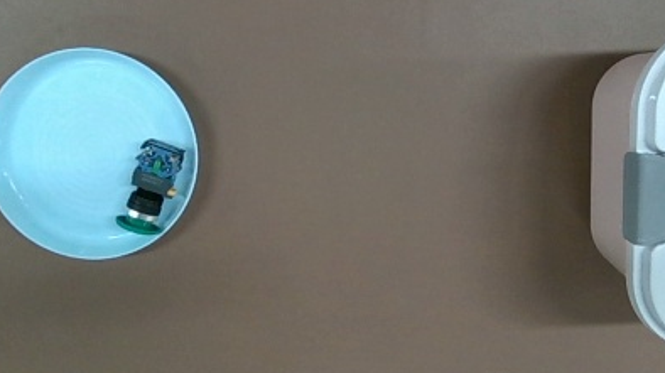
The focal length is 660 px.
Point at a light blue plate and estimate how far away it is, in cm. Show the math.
Position in the image: (68, 122)
Edges: (90, 49), (90, 259)
Apparent span = 259 - 49 = 210 px
Real span ≈ 18.3 cm
Depth = focal length × real span / apparent span = 660 × 18.3 / 210 = 57.5 cm
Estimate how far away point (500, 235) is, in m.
0.601
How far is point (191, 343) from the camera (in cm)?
60.6
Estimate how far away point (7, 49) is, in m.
0.564
